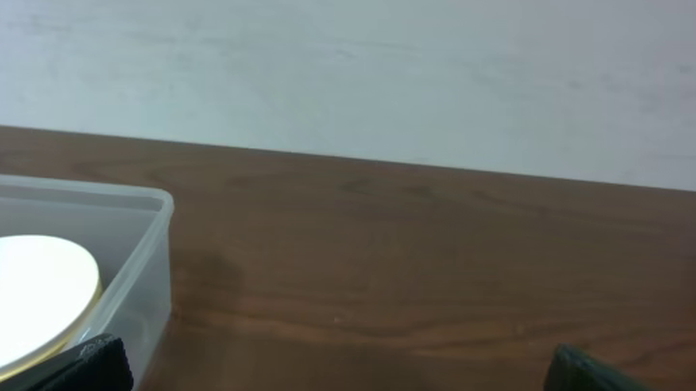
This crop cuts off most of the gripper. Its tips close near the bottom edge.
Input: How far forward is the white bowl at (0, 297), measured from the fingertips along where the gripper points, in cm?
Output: 15.0
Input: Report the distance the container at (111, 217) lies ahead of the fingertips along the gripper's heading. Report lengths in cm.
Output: 20.0
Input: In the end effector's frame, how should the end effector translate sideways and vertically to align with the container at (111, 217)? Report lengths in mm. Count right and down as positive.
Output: [-152, 54]
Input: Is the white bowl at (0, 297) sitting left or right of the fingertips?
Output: left
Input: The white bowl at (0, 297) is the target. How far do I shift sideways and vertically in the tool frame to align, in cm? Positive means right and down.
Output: [-20.5, 8.6]
